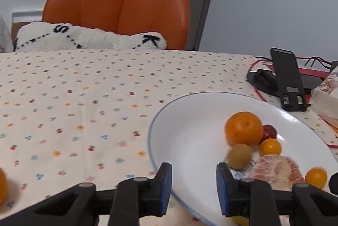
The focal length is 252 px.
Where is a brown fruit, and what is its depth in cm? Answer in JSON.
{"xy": [240, 155], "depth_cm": 24.7}
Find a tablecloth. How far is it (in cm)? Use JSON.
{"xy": [46, 103], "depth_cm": 28.0}
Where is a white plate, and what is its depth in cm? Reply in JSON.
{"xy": [171, 120], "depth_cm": 26.0}
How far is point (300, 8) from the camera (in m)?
1.011
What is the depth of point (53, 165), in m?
0.207
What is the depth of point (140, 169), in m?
0.234
